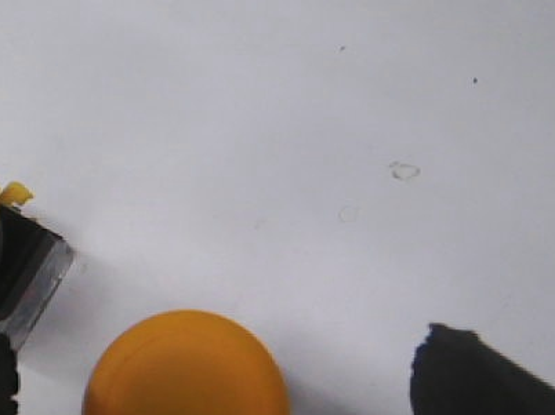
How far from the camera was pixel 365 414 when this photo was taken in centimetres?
19.8

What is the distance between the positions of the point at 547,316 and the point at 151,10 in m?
0.161

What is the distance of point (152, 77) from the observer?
0.736 feet

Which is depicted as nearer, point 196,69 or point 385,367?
point 385,367

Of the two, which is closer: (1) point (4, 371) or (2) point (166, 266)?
(1) point (4, 371)

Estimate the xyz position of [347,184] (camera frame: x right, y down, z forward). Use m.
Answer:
(0.022, -0.007, 0.219)

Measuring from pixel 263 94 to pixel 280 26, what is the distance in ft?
0.086

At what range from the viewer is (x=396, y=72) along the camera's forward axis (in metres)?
0.232

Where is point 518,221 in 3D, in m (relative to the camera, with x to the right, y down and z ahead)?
(0.074, 0.004, 0.220)

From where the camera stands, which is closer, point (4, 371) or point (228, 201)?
point (4, 371)

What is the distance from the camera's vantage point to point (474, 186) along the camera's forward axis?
0.222 m

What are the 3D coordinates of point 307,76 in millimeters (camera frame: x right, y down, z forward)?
(10, -44, 229)

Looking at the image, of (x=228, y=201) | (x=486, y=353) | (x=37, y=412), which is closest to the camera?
(x=486, y=353)

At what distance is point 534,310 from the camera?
211mm

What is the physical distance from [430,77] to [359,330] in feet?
0.290

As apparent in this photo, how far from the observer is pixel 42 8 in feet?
0.751

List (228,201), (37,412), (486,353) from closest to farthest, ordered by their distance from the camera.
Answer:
(486,353) < (37,412) < (228,201)

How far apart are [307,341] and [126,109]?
0.310ft

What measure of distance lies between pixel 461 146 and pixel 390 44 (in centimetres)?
4.2

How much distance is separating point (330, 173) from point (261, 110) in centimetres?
3.1

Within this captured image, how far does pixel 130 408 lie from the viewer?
12.2 centimetres

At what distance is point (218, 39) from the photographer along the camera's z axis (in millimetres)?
231

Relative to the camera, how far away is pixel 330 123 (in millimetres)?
225
